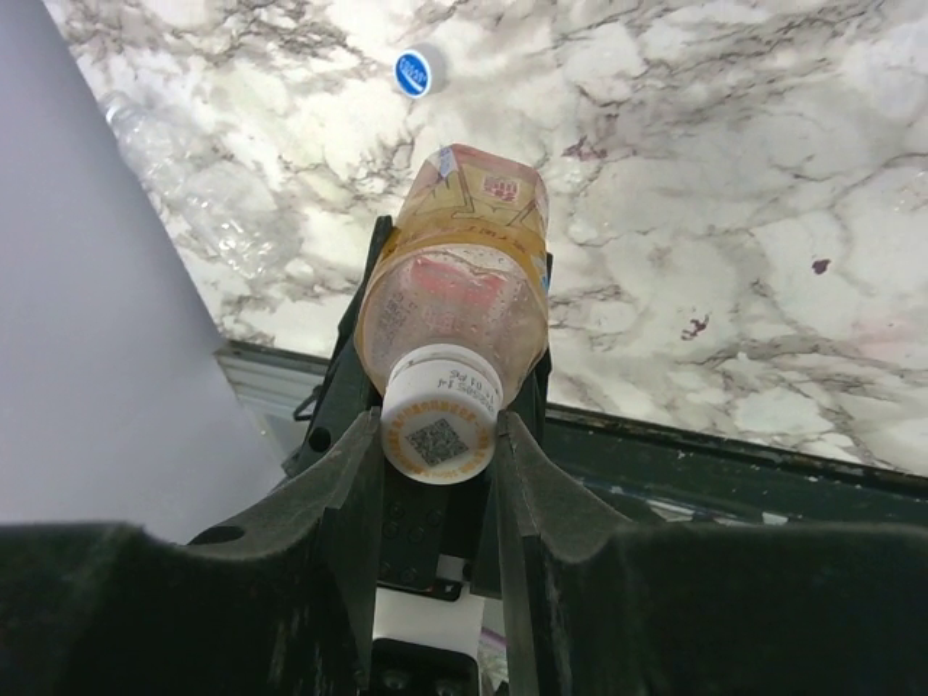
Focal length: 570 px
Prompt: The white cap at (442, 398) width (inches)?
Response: 1.1 inches.

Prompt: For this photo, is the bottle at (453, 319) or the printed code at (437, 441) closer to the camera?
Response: The printed code.

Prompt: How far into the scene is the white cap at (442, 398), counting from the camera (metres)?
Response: 0.132 metres.

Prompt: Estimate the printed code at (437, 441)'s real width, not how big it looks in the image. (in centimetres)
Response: 1.1 centimetres.

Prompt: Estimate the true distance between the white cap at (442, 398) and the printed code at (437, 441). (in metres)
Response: 0.013 metres.

